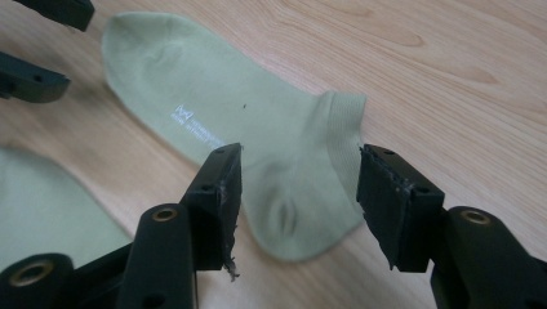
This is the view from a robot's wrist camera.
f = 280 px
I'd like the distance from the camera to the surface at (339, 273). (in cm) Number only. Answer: 13.7
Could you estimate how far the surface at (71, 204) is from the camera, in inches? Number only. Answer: 6.0
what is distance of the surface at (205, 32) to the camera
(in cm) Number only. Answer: 19.7
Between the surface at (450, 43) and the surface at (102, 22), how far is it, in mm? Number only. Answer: 247
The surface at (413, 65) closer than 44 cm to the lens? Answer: Yep
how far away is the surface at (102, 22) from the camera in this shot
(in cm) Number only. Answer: 20.4
